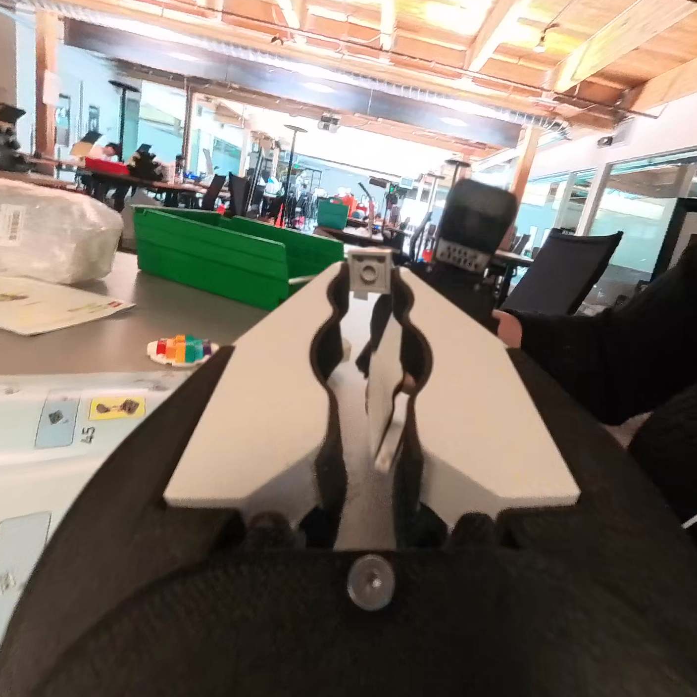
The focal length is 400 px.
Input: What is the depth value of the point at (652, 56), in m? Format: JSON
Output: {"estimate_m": 3.922}
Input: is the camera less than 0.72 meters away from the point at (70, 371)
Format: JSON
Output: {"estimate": true}
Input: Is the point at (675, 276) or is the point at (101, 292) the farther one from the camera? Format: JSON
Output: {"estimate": "point at (101, 292)"}
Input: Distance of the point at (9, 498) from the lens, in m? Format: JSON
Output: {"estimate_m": 0.196}
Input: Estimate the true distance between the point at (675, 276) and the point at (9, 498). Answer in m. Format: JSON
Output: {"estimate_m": 0.488}
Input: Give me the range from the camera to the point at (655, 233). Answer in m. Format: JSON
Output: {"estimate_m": 4.487}
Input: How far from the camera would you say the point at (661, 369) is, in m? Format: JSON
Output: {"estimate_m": 0.346}
